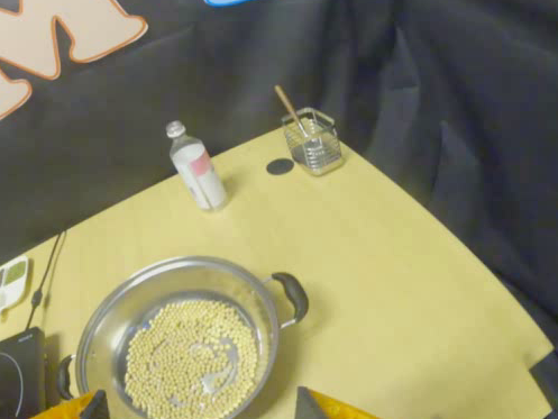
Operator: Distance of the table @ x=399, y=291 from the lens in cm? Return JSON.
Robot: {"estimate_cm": 43.6}
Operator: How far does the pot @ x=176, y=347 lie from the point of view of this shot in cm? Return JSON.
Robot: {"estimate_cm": 42.9}
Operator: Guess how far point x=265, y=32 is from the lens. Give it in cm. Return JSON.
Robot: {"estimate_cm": 67.9}
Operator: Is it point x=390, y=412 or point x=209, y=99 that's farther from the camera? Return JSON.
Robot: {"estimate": "point x=209, y=99"}
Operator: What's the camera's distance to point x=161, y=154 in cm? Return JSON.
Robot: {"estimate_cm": 71.1}
